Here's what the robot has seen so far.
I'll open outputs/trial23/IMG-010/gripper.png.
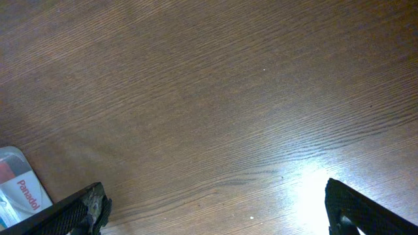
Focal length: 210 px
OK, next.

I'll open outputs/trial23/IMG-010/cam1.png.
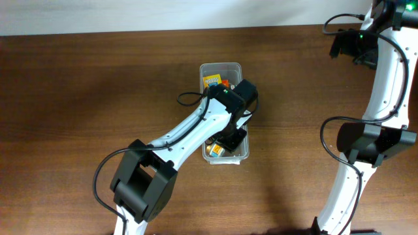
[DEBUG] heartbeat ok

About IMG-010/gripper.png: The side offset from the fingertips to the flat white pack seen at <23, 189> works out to 260 mm to the left.
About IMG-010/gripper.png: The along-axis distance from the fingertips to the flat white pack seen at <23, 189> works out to 154 mm.
